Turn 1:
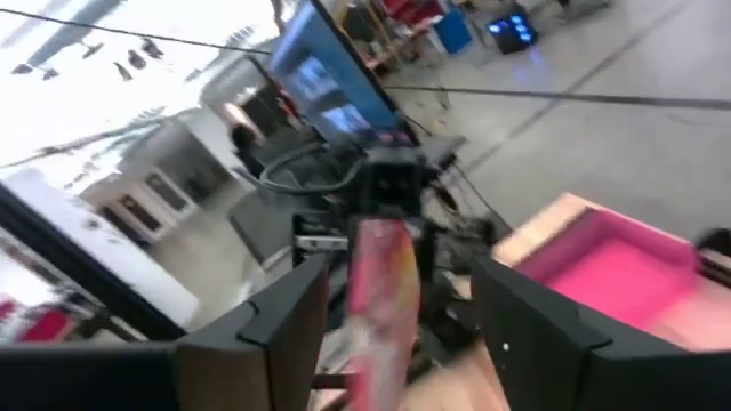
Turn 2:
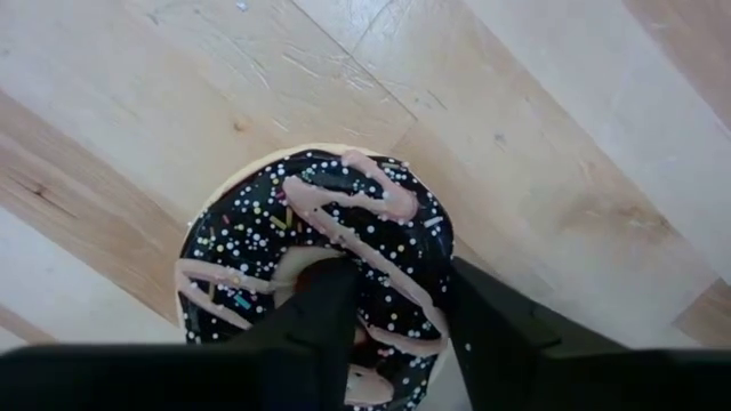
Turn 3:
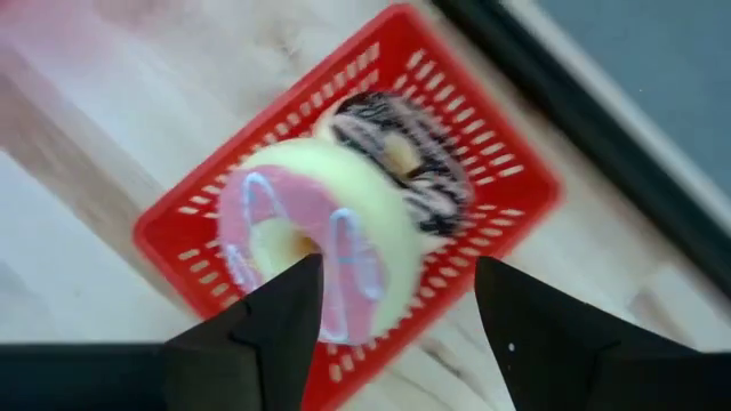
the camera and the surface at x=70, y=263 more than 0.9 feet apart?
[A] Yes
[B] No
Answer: B
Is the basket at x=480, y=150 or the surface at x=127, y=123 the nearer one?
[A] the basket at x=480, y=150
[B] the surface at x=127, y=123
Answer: A
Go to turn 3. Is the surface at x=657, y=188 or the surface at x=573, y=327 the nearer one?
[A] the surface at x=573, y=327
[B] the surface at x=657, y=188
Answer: A
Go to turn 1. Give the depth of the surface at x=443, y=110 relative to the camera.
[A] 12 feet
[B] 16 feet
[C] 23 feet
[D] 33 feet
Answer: B
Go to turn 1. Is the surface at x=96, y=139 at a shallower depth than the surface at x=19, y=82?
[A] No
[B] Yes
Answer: A
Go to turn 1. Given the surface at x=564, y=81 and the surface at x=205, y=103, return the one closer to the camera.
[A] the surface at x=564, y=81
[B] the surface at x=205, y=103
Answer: A
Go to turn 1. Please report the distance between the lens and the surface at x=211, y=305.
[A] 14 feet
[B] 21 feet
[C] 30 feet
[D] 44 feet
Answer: A
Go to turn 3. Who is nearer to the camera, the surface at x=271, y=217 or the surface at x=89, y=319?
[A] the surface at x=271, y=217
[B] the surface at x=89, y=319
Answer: A
